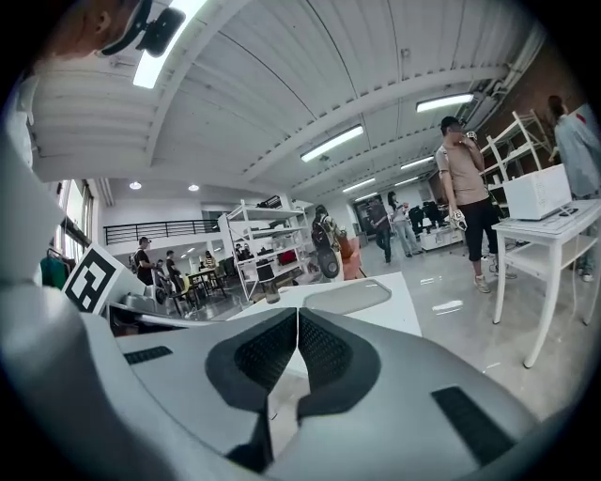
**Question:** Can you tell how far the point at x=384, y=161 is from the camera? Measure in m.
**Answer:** About 3.9 m

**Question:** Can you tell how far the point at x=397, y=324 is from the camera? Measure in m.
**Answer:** About 0.3 m

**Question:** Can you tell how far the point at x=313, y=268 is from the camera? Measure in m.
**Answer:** About 3.9 m

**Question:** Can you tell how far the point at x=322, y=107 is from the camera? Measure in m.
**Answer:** About 1.7 m

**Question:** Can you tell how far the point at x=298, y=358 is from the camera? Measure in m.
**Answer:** About 0.3 m

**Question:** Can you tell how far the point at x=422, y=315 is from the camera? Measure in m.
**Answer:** About 1.1 m

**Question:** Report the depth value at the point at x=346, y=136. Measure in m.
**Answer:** About 2.0 m

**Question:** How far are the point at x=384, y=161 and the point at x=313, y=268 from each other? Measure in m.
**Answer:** About 4.1 m

